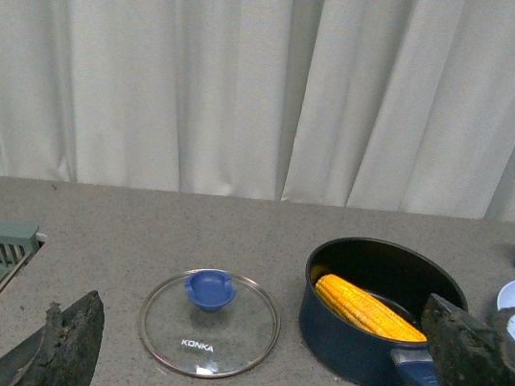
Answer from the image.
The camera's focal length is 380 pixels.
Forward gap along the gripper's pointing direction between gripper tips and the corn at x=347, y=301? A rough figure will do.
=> Something like 25 cm.
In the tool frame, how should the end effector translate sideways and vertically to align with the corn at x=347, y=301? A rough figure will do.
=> You'd move 13 cm to the right and 21 cm down.
